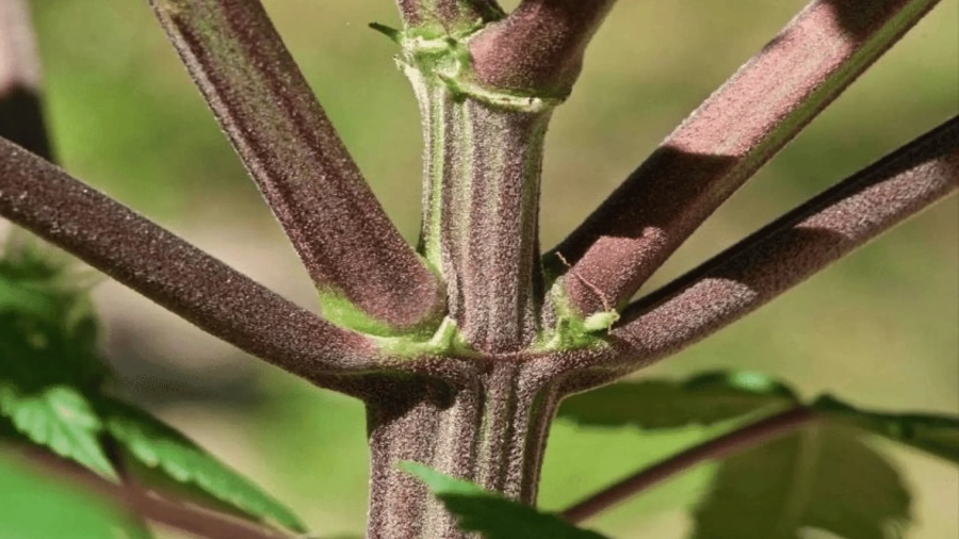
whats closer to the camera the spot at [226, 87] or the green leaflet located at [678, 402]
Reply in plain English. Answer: The spot at [226, 87], by the look of it.
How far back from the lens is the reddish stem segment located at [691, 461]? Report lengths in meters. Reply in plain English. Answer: It's about 0.185 metres away.
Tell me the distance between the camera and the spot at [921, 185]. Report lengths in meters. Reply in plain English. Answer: Maybe 0.150 metres.
